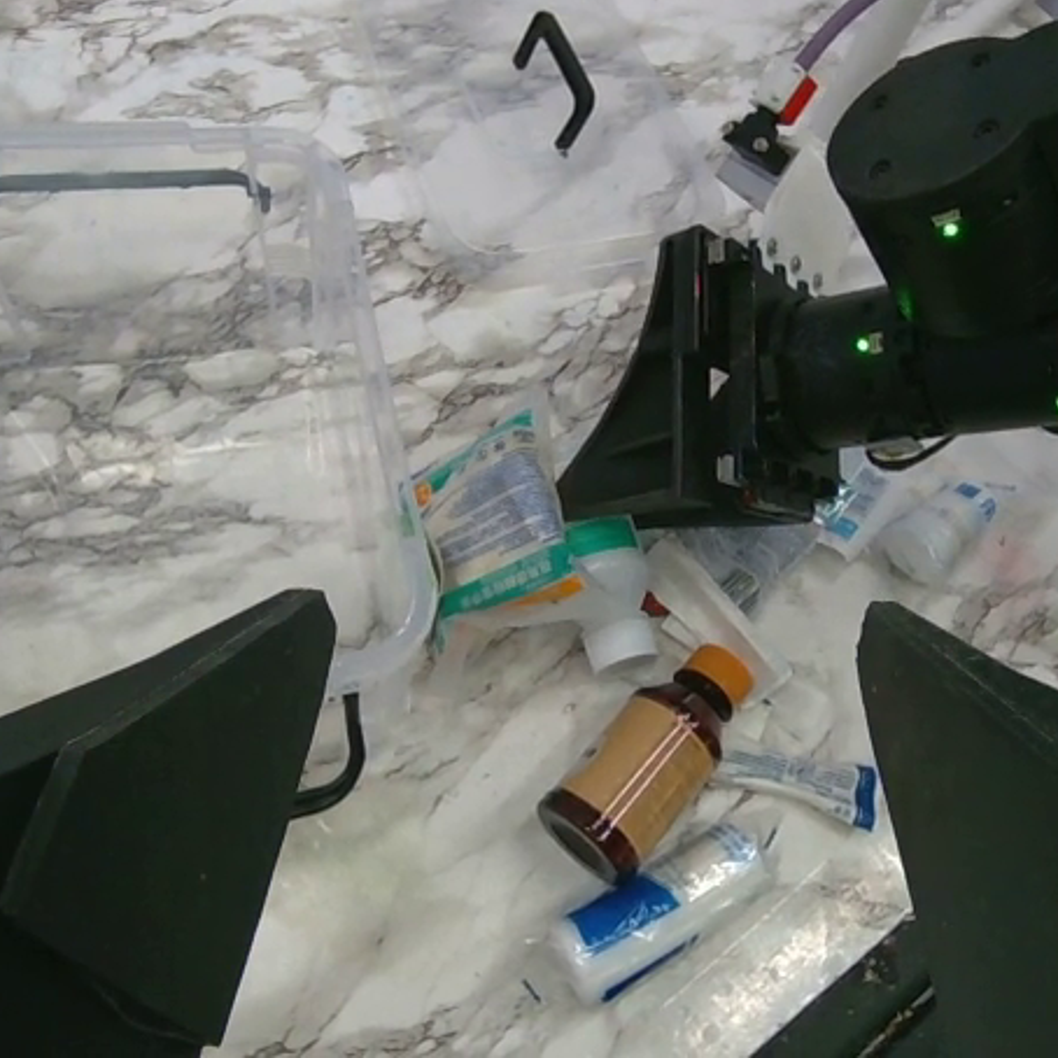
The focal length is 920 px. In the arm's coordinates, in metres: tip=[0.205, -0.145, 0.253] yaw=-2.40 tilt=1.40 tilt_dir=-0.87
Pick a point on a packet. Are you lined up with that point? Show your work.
Packet: pixel (492, 518)
Going straight down, the gripper lands at: (464, 857)
Error right in the picture ≈ -0.004 m
Error up in the picture ≈ 0.120 m
Picture right, in the arm's axes = (cos(yaw), sin(yaw)) = (cos(-2.40), sin(-2.40)) = (-0.737, -0.675)
Picture up, in the arm's axes = (-sin(yaw), cos(yaw)) = (0.675, -0.737)
Move = error right × picture right + error up × picture up = -0.004 × (-0.737, -0.675) + 0.120 × (0.675, -0.737) = (0.084, -0.086) m
Target = tip + move = (0.205, -0.145) + (0.084, -0.086) = (0.289, -0.231) m
Distance to move = √(0.084² + (-0.086)²) = 0.120 m
Lined up (within 0.02 m)? 0.120 ≥ 0.02, so no
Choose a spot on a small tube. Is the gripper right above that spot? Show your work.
Small tube: pixel (805, 781)
Going straight down, the gripper lands at: (464, 857)
Error right in the picture ≈ 0.141 m
Error up in the picture ≈ 0.035 m
Picture right, in the arm's axes = (cos(yaw), sin(yaw)) = (cos(-2.40), sin(-2.40)) = (-0.737, -0.675)
Picture up, in the arm's axes = (-sin(yaw), cos(yaw)) = (0.675, -0.737)
Move = error right × picture right + error up × picture up = 0.141 × (-0.737, -0.675) + 0.035 × (0.675, -0.737) = (-0.080, -0.121) m
Target = tip + move = (0.205, -0.145) + (-0.080, -0.121) = (0.125, -0.266) m
Distance to move = √((-0.080)² + (-0.121)²) = 0.145 m
Lined up (within 0.02 m)? 0.145 ≥ 0.02, so no
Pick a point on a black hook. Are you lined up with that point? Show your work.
Black hook: pixel (579, 85)
Going straight down, the gripper lands at: (464, 857)
Error right in the picture ≈ 0.023 m
Error up in the picture ≈ 0.390 m
Picture right, in the arm's axes = (cos(yaw), sin(yaw)) = (cos(-2.40), sin(-2.40)) = (-0.737, -0.675)
Picture up, in the arm's axes = (-sin(yaw), cos(yaw)) = (0.675, -0.737)
Move = error right × picture right + error up × picture up = 0.023 × (-0.737, -0.675) + 0.390 × (0.675, -0.737) = (0.246, -0.303) m
Target = tip + move = (0.205, -0.145) + (0.246, -0.303) = (0.451, -0.448) m
Distance to move = √(0.246² + (-0.303)²) = 0.390 m
Lined up (within 0.02 m)? 0.390 ≥ 0.02, so no
